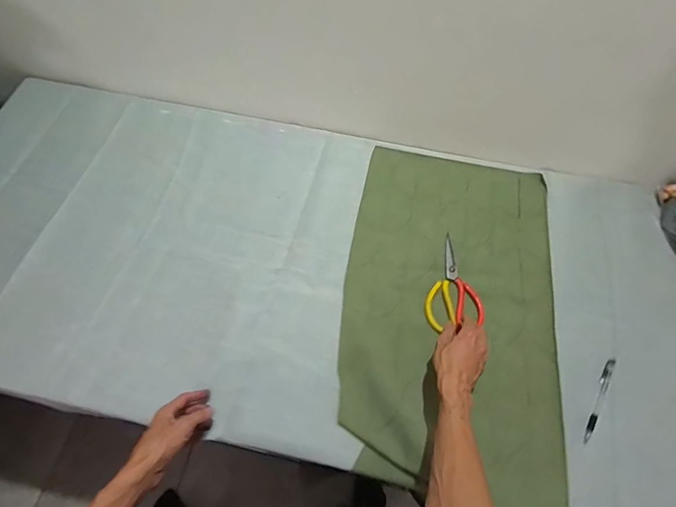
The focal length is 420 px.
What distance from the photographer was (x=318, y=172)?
0.933 metres

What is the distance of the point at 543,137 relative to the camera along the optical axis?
0.880 meters

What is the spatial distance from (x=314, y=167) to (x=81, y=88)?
0.630m

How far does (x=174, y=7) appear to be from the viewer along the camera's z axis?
1.106 m

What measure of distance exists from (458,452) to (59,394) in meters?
0.670

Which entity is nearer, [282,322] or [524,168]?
[282,322]

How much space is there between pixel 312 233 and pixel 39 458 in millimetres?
1256

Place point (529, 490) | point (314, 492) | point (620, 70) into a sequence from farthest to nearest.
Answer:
point (314, 492) > point (620, 70) > point (529, 490)

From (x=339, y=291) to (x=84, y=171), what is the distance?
64.1 cm

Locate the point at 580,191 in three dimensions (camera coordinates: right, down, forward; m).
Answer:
(0.529, -0.135, 0.899)

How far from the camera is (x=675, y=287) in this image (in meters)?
0.795

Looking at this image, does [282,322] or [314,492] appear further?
[314,492]

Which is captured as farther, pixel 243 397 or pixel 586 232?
pixel 586 232

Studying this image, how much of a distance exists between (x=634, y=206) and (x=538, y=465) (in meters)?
0.588

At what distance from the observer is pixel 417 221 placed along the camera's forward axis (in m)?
0.884

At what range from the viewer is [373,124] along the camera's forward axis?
961mm

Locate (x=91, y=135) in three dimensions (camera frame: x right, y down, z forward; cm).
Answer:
(-58.3, -27.9, 98.1)

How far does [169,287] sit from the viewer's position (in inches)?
32.04

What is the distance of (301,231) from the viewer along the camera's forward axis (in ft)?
2.841

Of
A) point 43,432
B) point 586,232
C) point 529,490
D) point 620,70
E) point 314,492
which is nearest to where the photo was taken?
point 529,490

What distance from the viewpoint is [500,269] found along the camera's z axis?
2.741ft

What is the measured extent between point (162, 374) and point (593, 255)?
0.868 metres

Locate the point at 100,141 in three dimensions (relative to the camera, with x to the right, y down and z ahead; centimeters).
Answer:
(-55.8, -26.4, 97.7)
